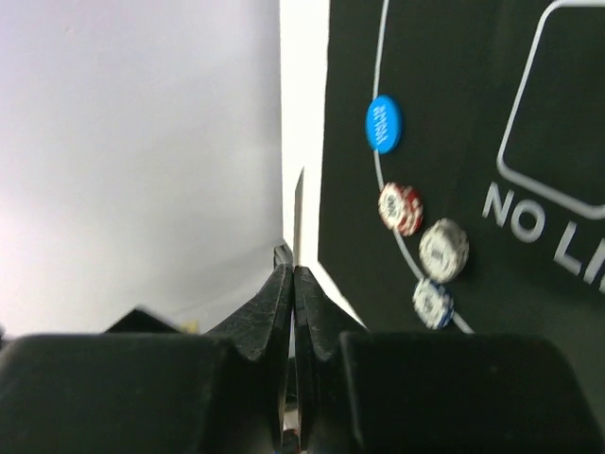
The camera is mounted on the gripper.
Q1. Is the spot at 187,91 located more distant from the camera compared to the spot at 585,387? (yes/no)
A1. yes

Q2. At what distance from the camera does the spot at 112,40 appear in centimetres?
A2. 53.1cm

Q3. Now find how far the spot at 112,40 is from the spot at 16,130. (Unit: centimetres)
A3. 19.4cm

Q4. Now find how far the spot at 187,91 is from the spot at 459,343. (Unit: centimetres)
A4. 64.0cm

